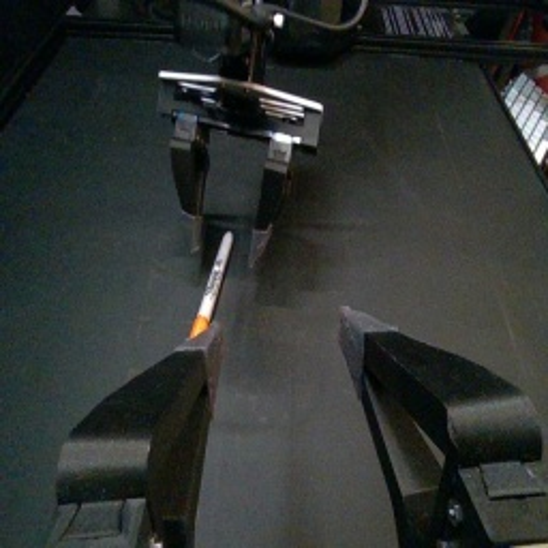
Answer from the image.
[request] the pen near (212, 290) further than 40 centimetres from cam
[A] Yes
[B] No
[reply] [B] No
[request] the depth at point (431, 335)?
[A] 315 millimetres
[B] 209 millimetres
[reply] [A] 315 millimetres
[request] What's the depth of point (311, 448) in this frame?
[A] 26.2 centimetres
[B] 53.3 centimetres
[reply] [A] 26.2 centimetres
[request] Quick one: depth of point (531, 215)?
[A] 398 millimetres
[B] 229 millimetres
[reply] [A] 398 millimetres
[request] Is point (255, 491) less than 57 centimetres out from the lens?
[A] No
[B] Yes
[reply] [B] Yes
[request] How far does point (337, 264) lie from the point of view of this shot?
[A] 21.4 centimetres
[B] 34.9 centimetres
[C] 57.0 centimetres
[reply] [B] 34.9 centimetres
